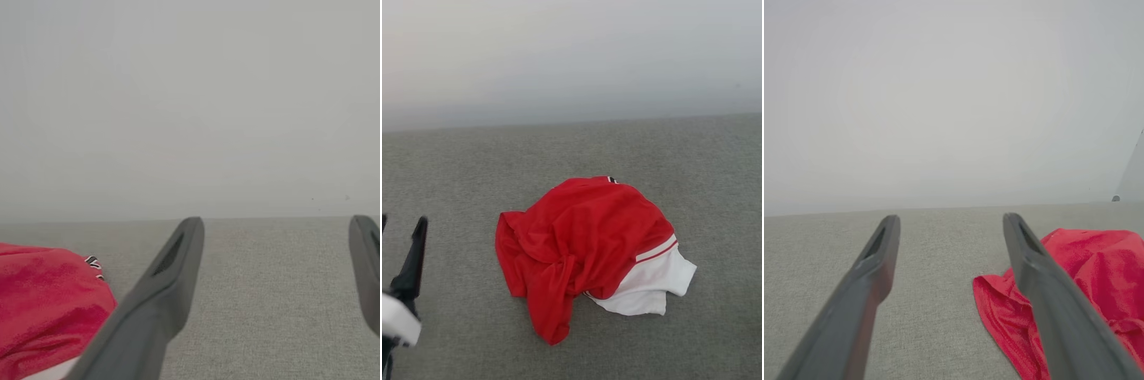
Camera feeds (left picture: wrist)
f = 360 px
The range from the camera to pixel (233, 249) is 44cm.
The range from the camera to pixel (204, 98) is 62cm.
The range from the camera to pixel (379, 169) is 61cm.
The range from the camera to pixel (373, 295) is 8cm.
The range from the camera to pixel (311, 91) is 58cm.
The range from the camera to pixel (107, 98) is 65cm.
